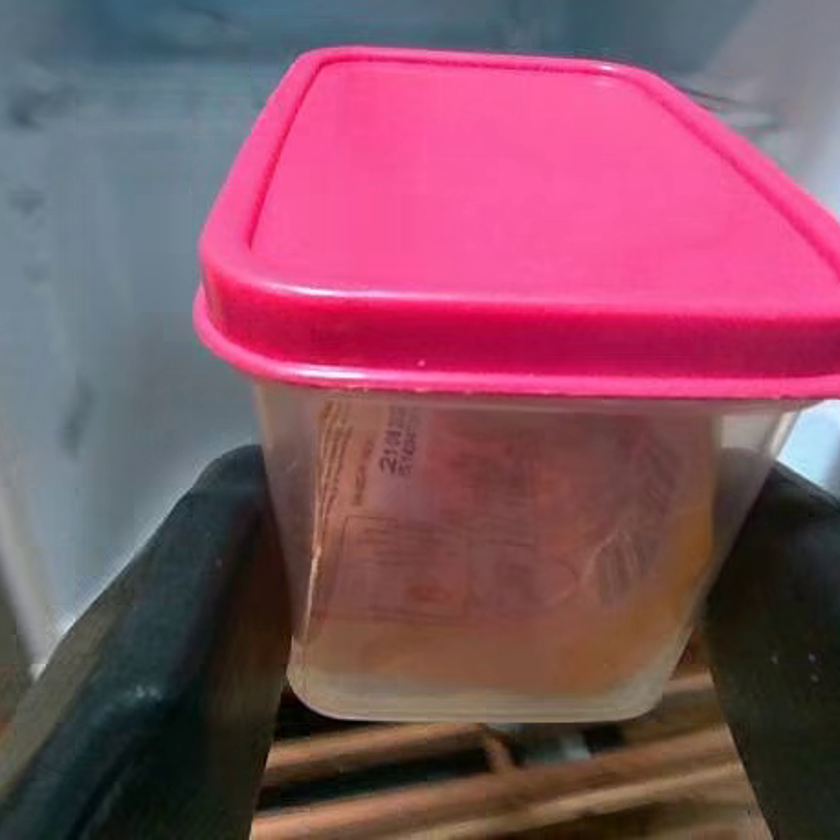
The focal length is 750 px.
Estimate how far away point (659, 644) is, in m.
0.094
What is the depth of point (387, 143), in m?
0.095
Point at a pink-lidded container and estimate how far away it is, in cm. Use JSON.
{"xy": [530, 312], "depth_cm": 5.9}
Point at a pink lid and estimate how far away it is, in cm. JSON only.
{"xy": [437, 221], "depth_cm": 7.7}
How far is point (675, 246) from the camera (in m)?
0.075
